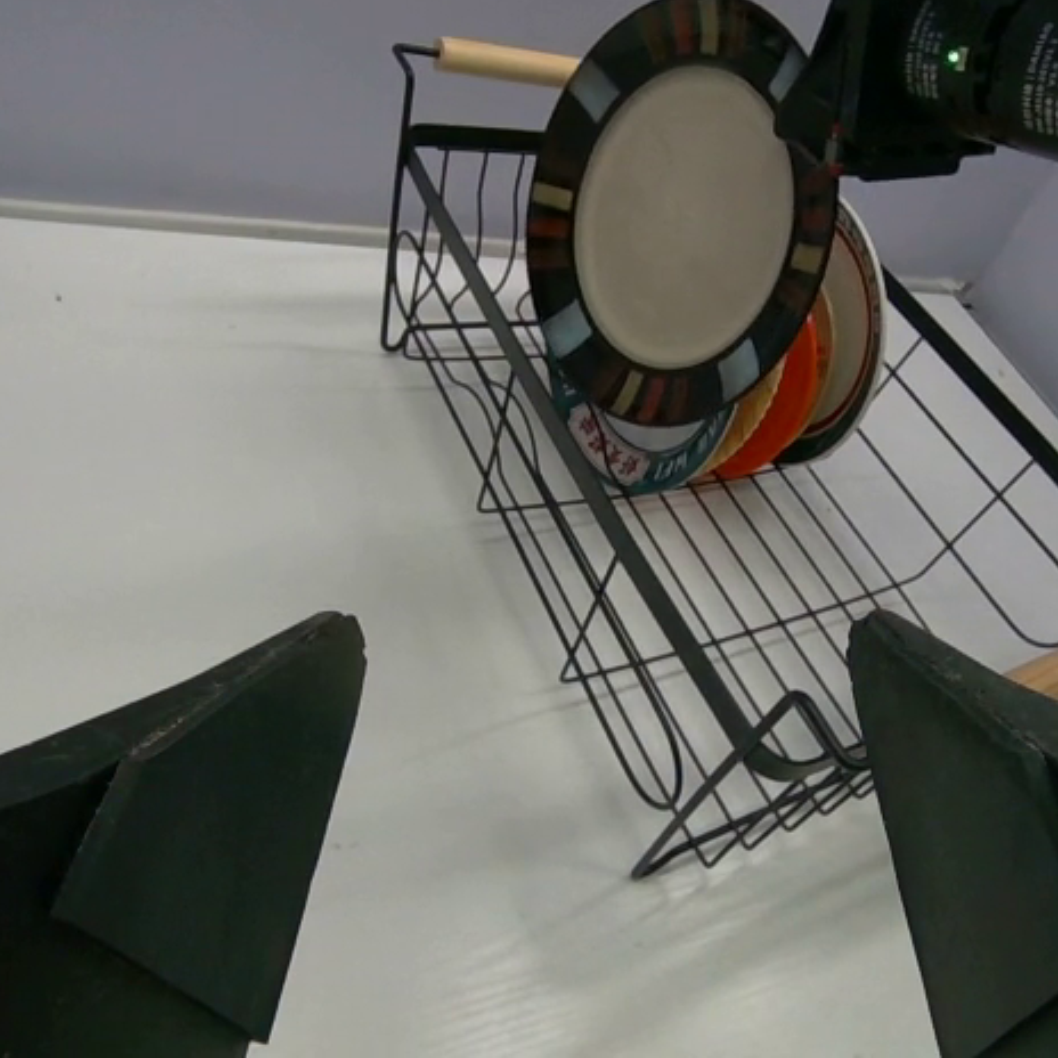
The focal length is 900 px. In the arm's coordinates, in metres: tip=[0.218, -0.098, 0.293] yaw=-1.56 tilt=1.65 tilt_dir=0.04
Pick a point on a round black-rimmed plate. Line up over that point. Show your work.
Round black-rimmed plate: pixel (682, 226)
Going straight down, the gripper lands at: (386, 1045)
Offset right in the image ≈ 0.065 m
Offset up in the image ≈ 0.353 m
Image right, in the arm's axes = (cos(yaw), sin(yaw)) = (cos(-1.56), sin(-1.56)) = (0.011, -1.000)
Image up, in the arm's axes = (-sin(yaw), cos(yaw)) = (1.000, 0.011)
Move = offset right × image right + offset up × image up = 0.065 × (0.011, -1.000) + 0.353 × (1.000, 0.011) = (0.354, -0.061) m
Target = tip + move = (0.218, -0.098) + (0.354, -0.061) = (0.572, -0.159) m
Length of the move = √(0.354² + (-0.061)²) = 0.359 m
Lined up to begin with (within 0.02 m)? 0.359 ≥ 0.02, so no
